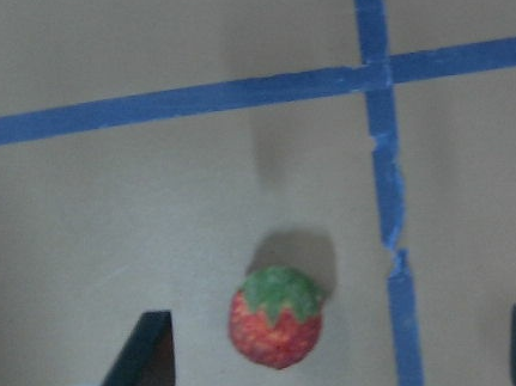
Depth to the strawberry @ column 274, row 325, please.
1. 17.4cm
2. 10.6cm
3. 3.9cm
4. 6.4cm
1
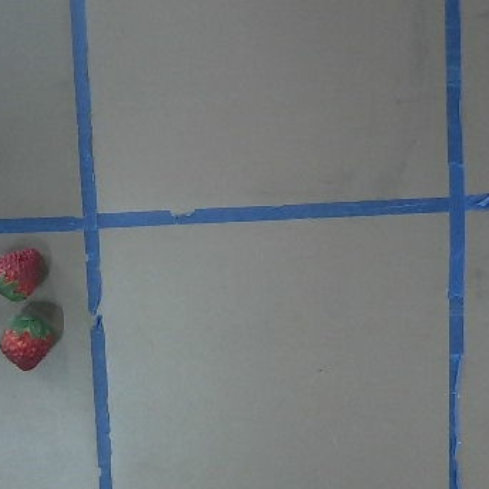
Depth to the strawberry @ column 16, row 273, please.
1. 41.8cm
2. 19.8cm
1
